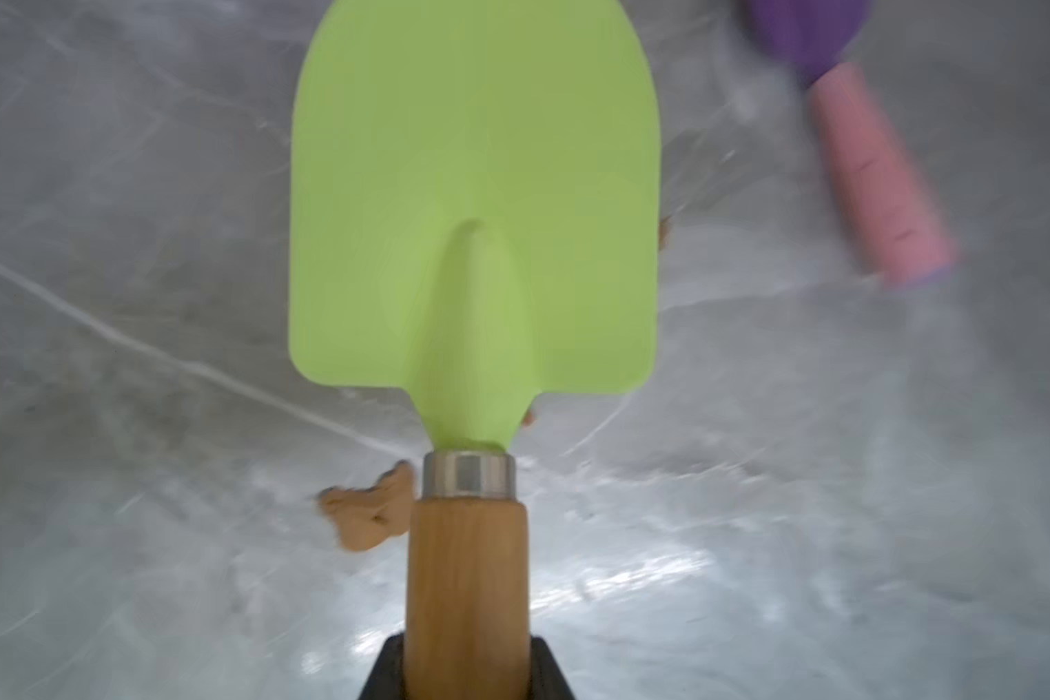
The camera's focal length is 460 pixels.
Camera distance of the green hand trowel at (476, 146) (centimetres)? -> ~9.3 cm
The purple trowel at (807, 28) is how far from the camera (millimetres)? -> ~226 mm
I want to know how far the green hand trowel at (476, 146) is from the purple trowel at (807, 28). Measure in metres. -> ~0.246 m
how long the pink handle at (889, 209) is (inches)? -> ~3.9 in
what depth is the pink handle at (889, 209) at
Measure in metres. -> ~0.204 m
